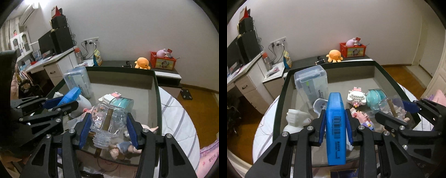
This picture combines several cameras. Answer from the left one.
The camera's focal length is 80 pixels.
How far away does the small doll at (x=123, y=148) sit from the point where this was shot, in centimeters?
Roughly 10.3 cm.
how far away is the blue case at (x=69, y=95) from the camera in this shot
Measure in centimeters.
Approximately 14.9 cm.
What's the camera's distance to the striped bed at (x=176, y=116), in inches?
6.1 in, roughly.
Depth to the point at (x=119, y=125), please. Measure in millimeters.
Maybe 110 mm.
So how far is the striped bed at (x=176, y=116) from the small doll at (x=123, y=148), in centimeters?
Around 16.1 cm.
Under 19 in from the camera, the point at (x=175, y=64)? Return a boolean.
False
